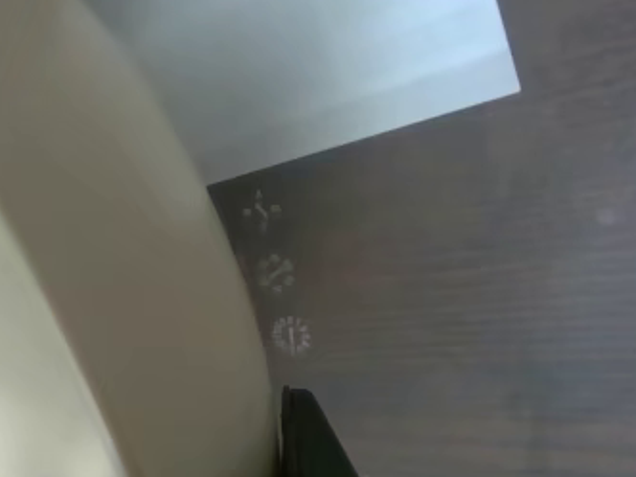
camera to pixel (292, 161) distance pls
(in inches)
Estimated at 5.7in.
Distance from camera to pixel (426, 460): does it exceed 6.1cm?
yes
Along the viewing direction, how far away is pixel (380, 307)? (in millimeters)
Estimated at 146mm.
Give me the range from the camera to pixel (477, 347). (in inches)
Roughly 5.5in.
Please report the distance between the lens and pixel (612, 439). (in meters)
The depth is 0.136m.
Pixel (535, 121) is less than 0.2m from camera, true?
yes
